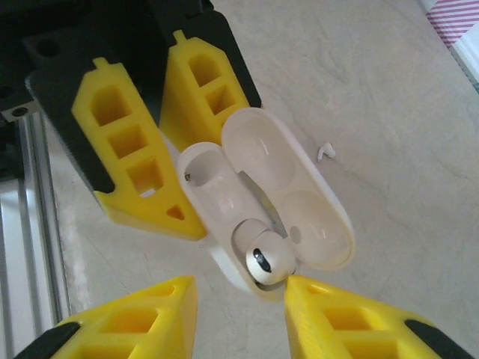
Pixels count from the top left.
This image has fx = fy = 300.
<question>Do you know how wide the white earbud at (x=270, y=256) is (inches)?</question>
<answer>About 0.6 inches.</answer>
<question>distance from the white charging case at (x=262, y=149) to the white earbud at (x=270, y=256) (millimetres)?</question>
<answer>About 35 millimetres.</answer>
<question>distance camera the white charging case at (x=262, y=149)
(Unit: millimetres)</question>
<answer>About 99 millimetres.</answer>
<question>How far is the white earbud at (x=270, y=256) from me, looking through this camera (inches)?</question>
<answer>About 3.6 inches.</answer>
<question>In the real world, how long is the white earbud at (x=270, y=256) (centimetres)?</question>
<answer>About 2.2 centimetres.</answer>
